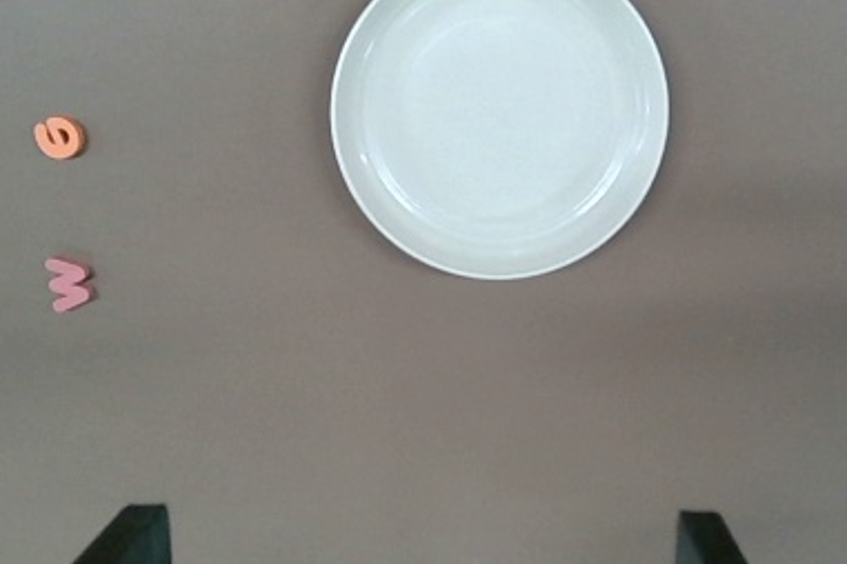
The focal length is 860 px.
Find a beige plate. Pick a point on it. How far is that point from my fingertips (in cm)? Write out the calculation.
Where the fingertips would meet: pixel (431, 529), depth: about 16.4 cm
Beige plate: pixel (499, 109), depth: about 52.4 cm
Ahead = object depth - fingertip depth = 52.4 - 16.4 = 36.0 cm
Right of the fingertips: about 1.7 cm
Down from the fingertips: about -12.5 cm
Total distance = sqrt(ahead^2 + right^2 + down^2) = sqrt(36.0^2 + 1.7^2 + (-12.5)^2) = 38.1 cm
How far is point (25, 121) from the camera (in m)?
0.523
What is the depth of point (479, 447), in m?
0.584
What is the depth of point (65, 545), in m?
0.595
